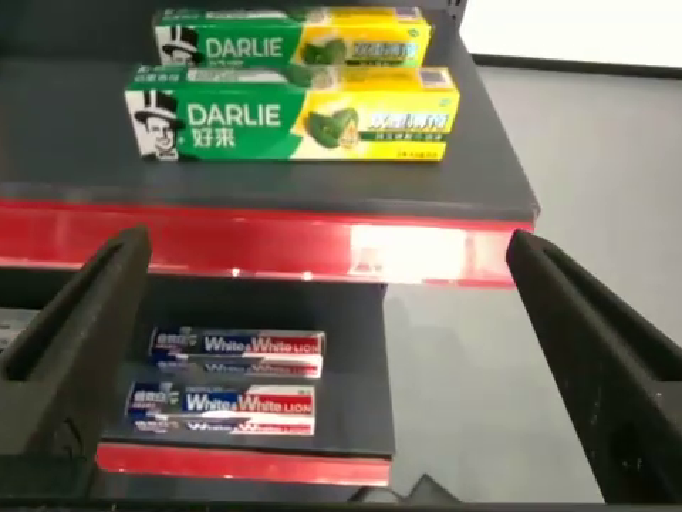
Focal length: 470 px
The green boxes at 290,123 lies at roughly 27 cm from the camera.
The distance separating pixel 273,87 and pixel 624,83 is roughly 218 cm.
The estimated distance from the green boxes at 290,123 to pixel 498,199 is 13 cm.
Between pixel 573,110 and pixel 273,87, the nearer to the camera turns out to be pixel 273,87.
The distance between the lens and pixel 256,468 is 58 cm.
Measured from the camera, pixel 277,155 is 28 cm away.
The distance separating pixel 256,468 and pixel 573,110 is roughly 180 cm.
